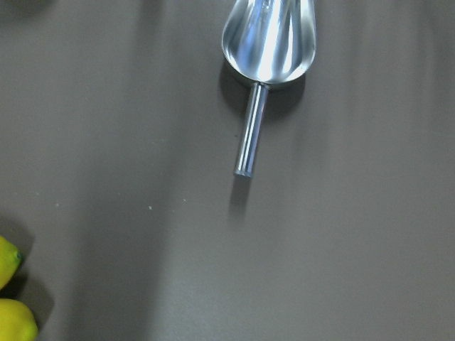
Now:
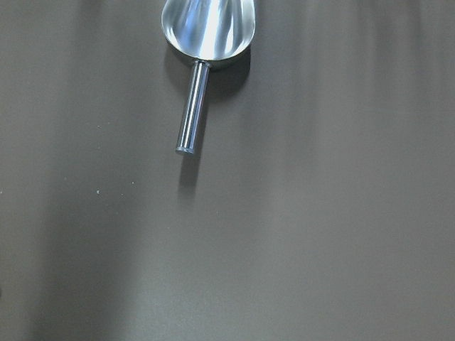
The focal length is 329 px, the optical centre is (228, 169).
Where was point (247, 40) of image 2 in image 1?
[305, 63]
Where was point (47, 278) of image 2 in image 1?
[99, 290]
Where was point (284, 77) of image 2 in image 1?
[339, 98]
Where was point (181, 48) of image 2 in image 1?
[240, 69]
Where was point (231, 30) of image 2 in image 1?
[290, 50]
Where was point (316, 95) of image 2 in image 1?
[372, 118]
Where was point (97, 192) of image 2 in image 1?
[150, 208]
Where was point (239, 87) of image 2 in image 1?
[294, 107]
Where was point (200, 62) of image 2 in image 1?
[260, 84]
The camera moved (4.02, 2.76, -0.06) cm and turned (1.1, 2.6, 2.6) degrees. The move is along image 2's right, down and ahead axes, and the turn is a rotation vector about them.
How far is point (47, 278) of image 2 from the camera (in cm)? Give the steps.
Match in image 1: (99, 290)
Lens distortion: small
Without the rotation = (99, 290) rotated by (-1.1, -2.6, -2.6) degrees = (86, 306)
Shift in x = 86 - 47 = 39 px
Pixels from centre = 86 - 228 = -142 px
Depth = (focal length × move right - pixels from centre × move ahead) / shift = (329 × 4.02 - (-142) × (-0.06)) / 39 = (1322.58 - 8.52) / 39 = 1314.06 / 39 = 33.7 cm
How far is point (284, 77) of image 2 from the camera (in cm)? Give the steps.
Match in image 1: (339, 98)
Lens distortion: small
Without the rotation = (339, 98) rotated by (-1.1, -2.6, -2.6) degrees = (319, 101)
Shift in x = 319 - 284 = 35 px
Pixels from centre = 319 - 228 = 91 px
Depth = (focal length × move right - pixels from centre × move ahead) / shift = (329 × 4.02 - 91 × (-0.06)) / 35 = (1322.58 - (-5.46)) / 35 = 1328.04 / 35 = 37.9 cm
